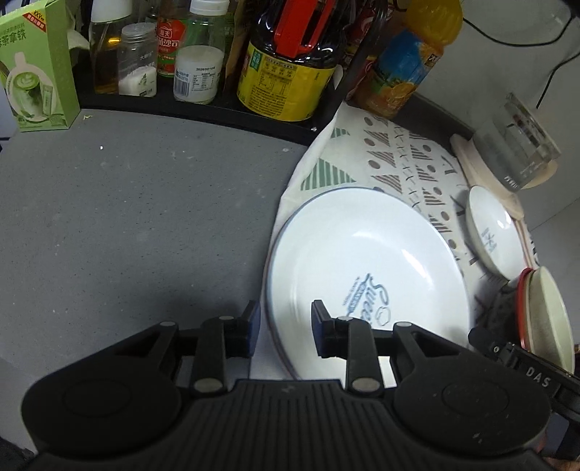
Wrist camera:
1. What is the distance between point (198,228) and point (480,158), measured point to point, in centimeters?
Roughly 48 centimeters in a straight line.
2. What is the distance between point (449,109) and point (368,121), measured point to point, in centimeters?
Roughly 24 centimeters in a straight line.
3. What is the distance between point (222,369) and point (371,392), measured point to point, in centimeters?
Roughly 4 centimeters in a straight line.
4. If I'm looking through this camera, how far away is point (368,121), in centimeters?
Roughly 37 centimeters from the viewpoint.
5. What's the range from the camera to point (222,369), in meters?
Roughly 0.07 meters.
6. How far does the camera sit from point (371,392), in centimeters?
Estimated at 6 centimeters.
